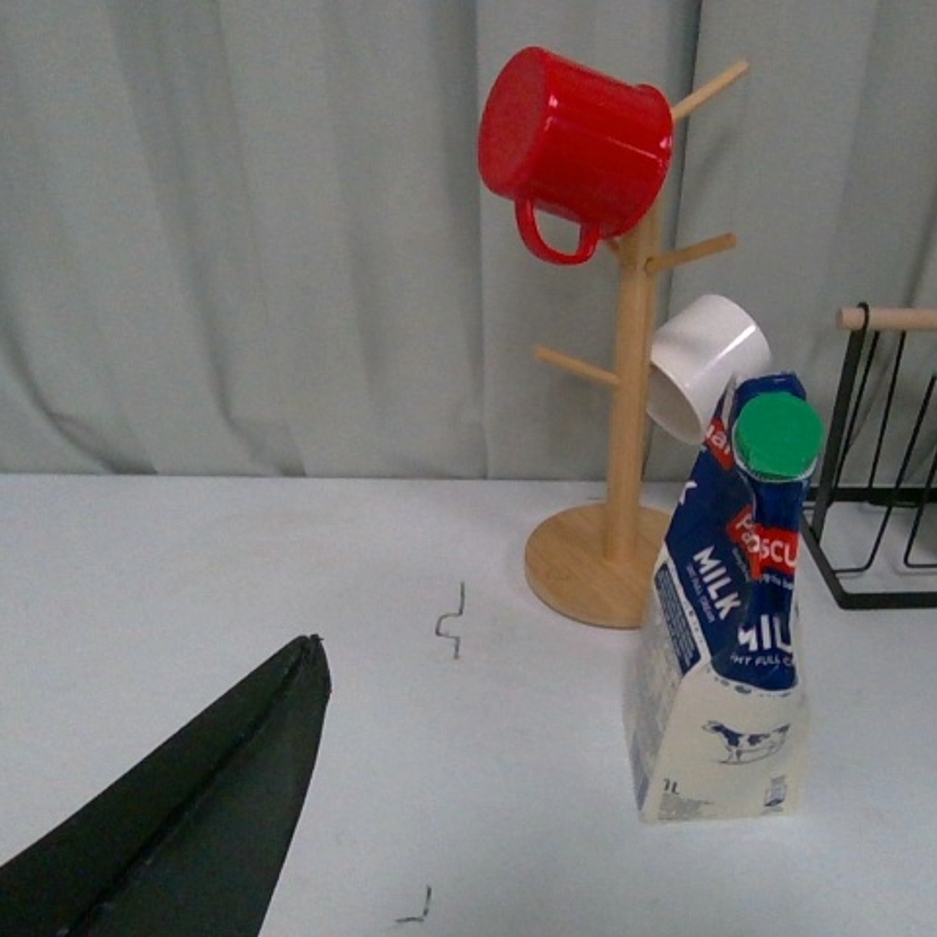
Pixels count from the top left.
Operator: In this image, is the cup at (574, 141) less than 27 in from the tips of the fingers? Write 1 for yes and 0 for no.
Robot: 1
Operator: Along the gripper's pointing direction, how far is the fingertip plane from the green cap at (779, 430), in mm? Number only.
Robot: 173
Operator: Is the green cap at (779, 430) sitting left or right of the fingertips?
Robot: right
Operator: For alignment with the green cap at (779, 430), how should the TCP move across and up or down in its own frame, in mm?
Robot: right: 70 and down: 55
